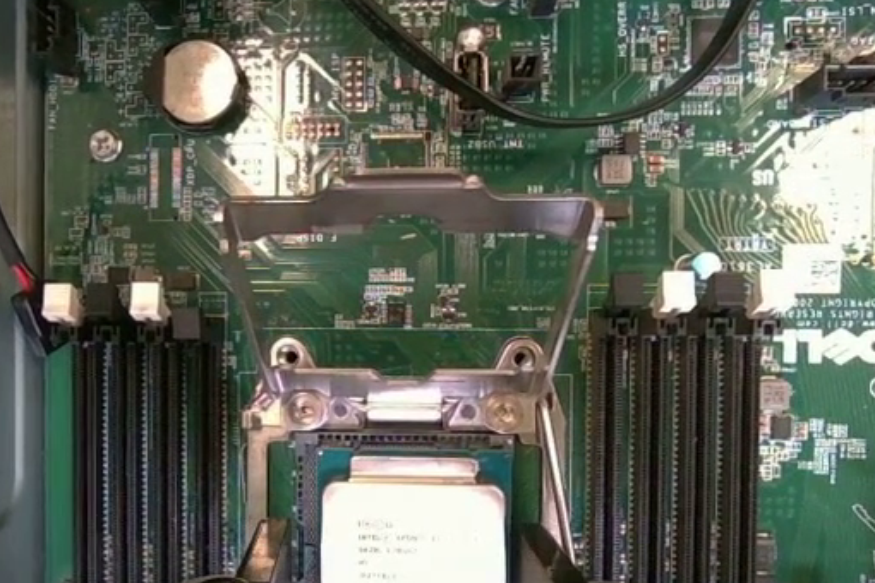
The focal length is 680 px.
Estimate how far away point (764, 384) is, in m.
0.156
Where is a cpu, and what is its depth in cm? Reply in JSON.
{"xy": [412, 573], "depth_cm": 15.5}
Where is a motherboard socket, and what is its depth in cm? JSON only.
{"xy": [402, 429], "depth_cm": 15.9}
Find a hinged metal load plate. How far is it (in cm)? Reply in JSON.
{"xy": [409, 213], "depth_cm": 10.4}
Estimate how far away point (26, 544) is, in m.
0.166
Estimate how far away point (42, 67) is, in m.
0.167
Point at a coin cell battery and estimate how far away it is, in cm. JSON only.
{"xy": [196, 81], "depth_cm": 16.1}
